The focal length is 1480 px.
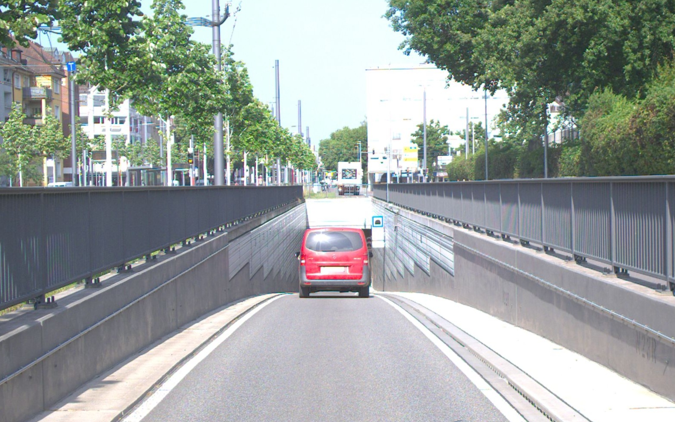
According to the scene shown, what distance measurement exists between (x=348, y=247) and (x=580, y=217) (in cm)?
2066

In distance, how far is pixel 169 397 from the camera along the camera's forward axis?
41.0 feet

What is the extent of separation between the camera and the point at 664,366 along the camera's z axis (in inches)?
482

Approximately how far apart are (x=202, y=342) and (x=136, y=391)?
5.52 metres

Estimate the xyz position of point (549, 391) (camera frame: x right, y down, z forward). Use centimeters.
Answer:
(181, 153, 1262)

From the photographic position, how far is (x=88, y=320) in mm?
12960

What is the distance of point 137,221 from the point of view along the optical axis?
57.9 ft

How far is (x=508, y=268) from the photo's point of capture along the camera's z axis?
2404 centimetres

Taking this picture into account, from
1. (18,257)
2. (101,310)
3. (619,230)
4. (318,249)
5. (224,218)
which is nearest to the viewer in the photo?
(18,257)

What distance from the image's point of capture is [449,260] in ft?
124

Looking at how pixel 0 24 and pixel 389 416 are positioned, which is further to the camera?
pixel 0 24

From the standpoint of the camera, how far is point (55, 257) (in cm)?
1262

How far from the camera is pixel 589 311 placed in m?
16.1

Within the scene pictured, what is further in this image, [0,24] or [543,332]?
[543,332]

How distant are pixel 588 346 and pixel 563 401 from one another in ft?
13.9

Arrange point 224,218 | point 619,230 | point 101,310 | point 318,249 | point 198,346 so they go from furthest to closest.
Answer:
point 318,249 > point 224,218 > point 198,346 > point 619,230 > point 101,310

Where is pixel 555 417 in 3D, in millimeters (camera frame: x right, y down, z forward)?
(1656, 1556, 11225)

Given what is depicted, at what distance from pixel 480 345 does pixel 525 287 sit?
399cm

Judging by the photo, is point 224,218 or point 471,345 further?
point 224,218

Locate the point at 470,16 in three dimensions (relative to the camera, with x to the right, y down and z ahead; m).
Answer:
(6.43, -9.35, 71.70)

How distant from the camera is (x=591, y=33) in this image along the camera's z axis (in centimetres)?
5895

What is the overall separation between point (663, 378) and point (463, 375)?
2531 millimetres

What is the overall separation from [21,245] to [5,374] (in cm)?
188
